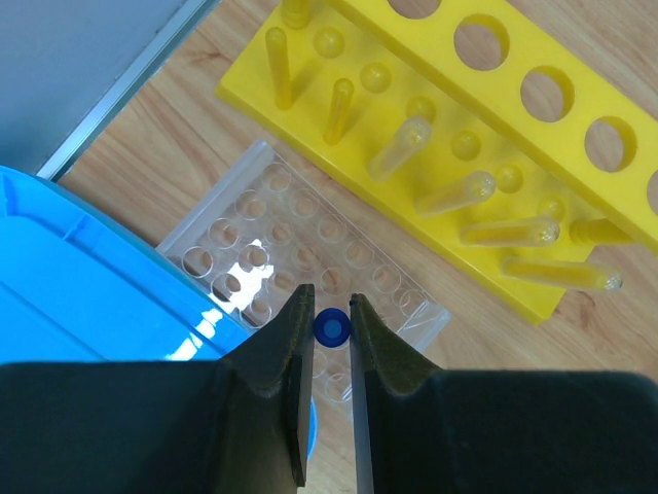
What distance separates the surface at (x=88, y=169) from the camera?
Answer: Estimated at 8.8 inches.
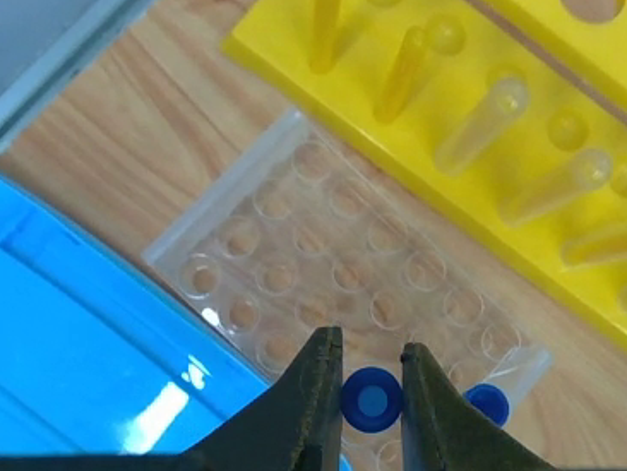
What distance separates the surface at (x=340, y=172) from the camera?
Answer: Estimated at 10.7 inches.
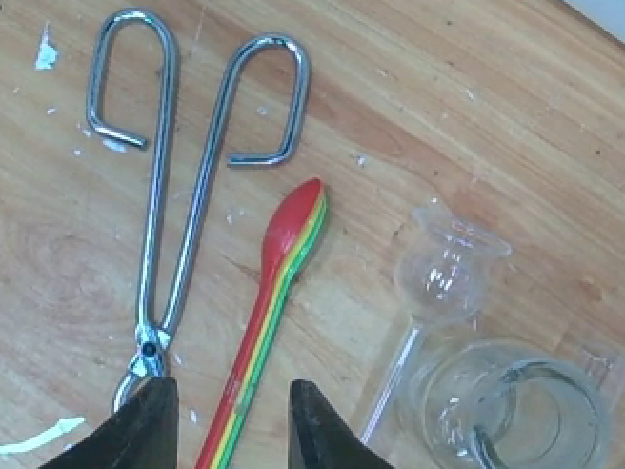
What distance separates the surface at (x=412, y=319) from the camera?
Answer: Estimated at 10.2 inches.
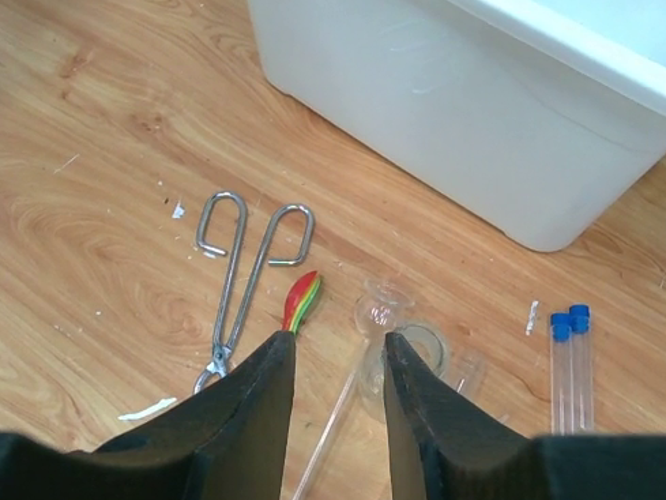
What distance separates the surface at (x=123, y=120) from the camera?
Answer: Estimated at 16.3 inches.
